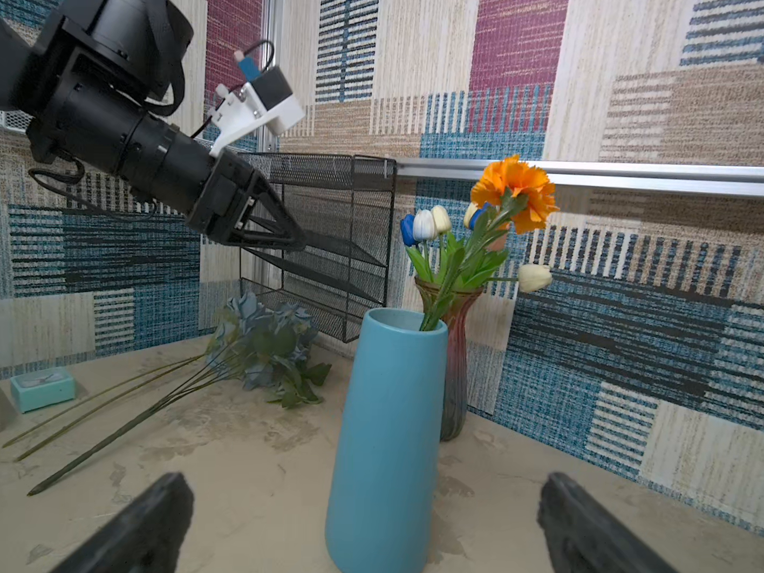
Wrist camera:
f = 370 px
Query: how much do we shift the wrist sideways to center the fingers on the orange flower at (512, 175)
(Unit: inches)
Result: 5 to the right
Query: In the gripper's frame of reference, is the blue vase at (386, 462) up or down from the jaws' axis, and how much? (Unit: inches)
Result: 6 down
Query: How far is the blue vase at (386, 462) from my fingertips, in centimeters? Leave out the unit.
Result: 21
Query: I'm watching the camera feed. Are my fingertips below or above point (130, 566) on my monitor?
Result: above
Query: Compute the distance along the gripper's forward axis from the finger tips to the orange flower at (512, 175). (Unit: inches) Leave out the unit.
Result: 11
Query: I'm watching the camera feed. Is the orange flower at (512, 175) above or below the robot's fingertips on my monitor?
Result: above
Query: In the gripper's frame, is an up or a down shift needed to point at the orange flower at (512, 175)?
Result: up
